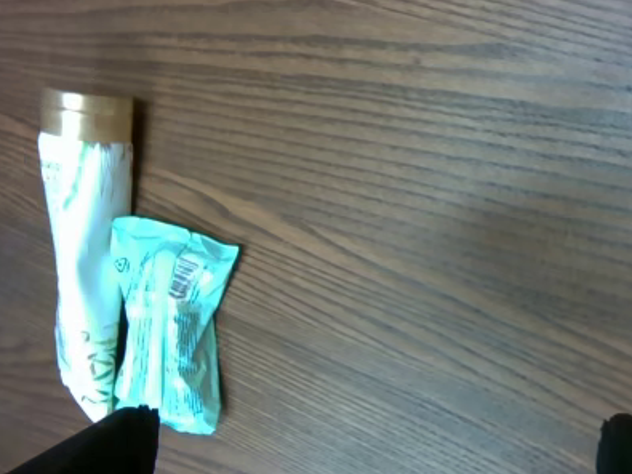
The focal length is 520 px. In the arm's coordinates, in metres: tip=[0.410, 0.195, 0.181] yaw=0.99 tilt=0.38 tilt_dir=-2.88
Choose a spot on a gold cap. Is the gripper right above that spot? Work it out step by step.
Gold cap: at (85, 116)
Spot straight below the gripper: (482, 254)
Offset right in the picture ≈ -0.215 m
Offset up in the picture ≈ 0.073 m
Picture right, in the arm's axes = (cos(yaw), sin(yaw)) = (cos(0.99), sin(0.99)) = (0.549, 0.836)
Picture up, in the arm's axes = (-sin(yaw), cos(yaw)) = (-0.836, 0.549)
Move = offset right × picture right + offset up × picture up = -0.215 × (0.549, 0.836) + 0.073 × (-0.836, 0.549) = (-0.179, -0.140) m
Target = tip + move = (0.410, 0.195) + (-0.179, -0.140) = (0.231, 0.055) m
Distance to move = √((-0.179)² + (-0.140)²) = 0.227 m
Lined up (within 0.02 m)? 0.227 ≥ 0.02, so no
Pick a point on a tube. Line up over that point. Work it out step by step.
Tube: at (85, 148)
Spot straight below the gripper: (482, 254)
Offset right in the picture ≈ -0.215 m
Offset up in the picture ≈ 0.055 m
Picture right, in the arm's axes = (cos(yaw), sin(yaw)) = (cos(0.99), sin(0.99)) = (0.549, 0.836)
Picture up, in the arm's axes = (-sin(yaw), cos(yaw)) = (-0.836, 0.549)
Move = offset right × picture right + offset up × picture up = -0.215 × (0.549, 0.836) + 0.055 × (-0.836, 0.549) = (-0.164, -0.150) m
Target = tip + move = (0.410, 0.195) + (-0.164, -0.150) = (0.246, 0.045) m
Distance to move = √((-0.164)² + (-0.150)²) = 0.222 m
Lined up to begin with (within 0.02 m)? 0.222 ≥ 0.02, so no
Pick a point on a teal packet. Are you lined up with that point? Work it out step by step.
Teal packet: at (175, 265)
Spot straight below the gripper: (482, 254)
Offset right in the picture ≈ -0.174 m
Offset up in the picture ≈ -0.012 m
Picture right, in the arm's axes = (cos(yaw), sin(yaw)) = (cos(0.99), sin(0.99)) = (0.549, 0.836)
Picture up, in the arm's axes = (-sin(yaw), cos(yaw)) = (-0.836, 0.549)
Move = offset right × picture right + offset up × picture up = -0.174 × (0.549, 0.836) + (-0.012) × (-0.836, 0.549) = (-0.085, -0.152) m
Target = tip + move = (0.410, 0.195) + (-0.085, -0.152) = (0.325, 0.043) m
Distance to move = √((-0.085)² + (-0.152)²) = 0.174 m
Lined up (within 0.02 m)? 0.174 ≥ 0.02, so no
